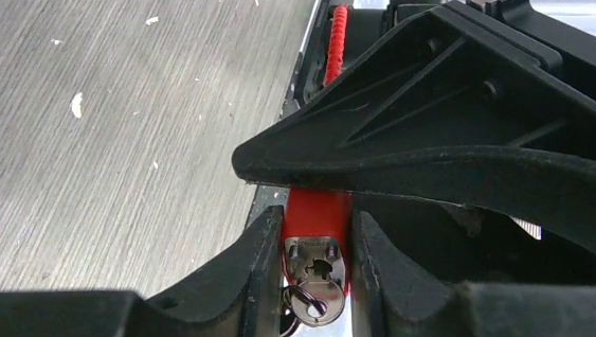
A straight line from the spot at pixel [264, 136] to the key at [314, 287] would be 5.0 centimeters long.
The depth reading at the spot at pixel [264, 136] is 14.7 centimeters.
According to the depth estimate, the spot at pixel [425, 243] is 15.2 centimeters from the camera.
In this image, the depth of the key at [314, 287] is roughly 12.7 centimeters.
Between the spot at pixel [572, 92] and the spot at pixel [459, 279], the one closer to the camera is the spot at pixel [572, 92].
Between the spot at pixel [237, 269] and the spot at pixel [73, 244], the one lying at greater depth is the spot at pixel [73, 244].
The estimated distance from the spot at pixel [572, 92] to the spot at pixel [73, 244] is 20.1 centimeters.
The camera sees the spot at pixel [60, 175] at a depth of 19.7 centimeters.
